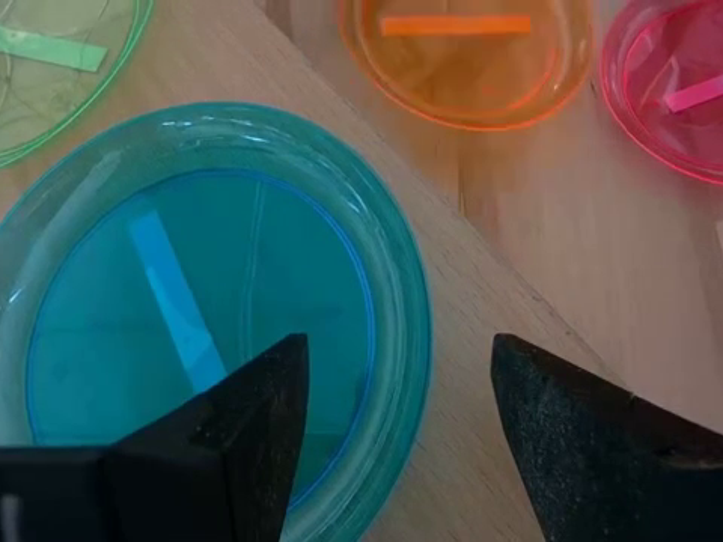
Between point (678, 434) and point (395, 97), the object deeper in the scene is point (395, 97).
How much farther point (256, 155) is than point (405, 282) from the camera: 2.3 cm.
Point (318, 295) sits 15.0 cm from the camera.
